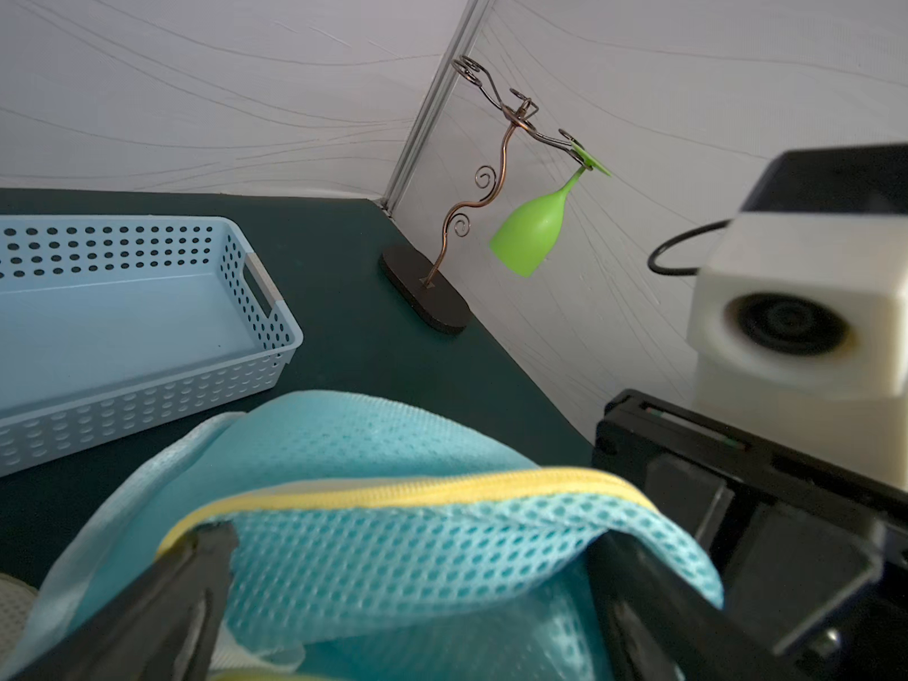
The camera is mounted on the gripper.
Please tell me if, in the camera image, the end effector must shift up or down to be aimed at the yellow zipper.

up

distance left right from fingers to the yellow zipper? [inches]

0.8 to the right

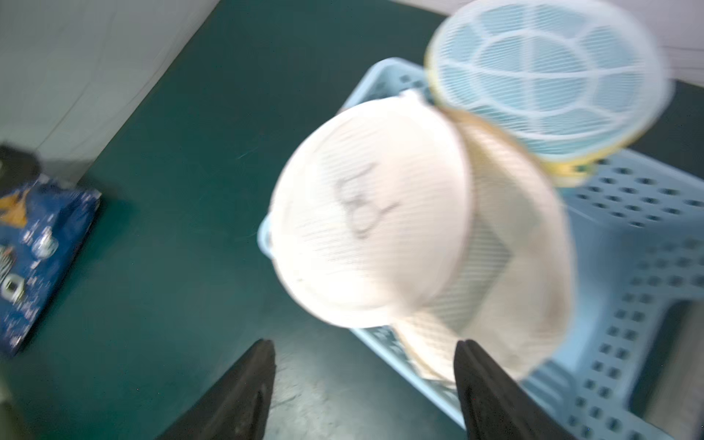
distance left right from fingers to the light blue perforated basket at column 636, row 209? [inches]

9.6 to the right

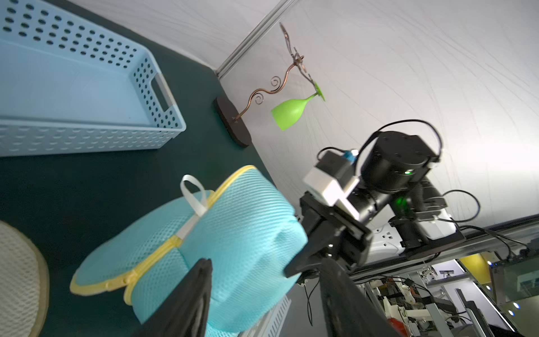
distance left right from fingers to the white strap at column 199, row 206? [inches]

2.5 to the left

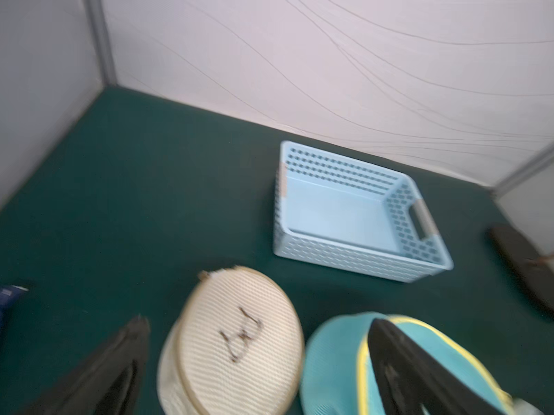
distance left right from fingers to the laundry bag at column 231, row 360? [inches]

1.1 to the left

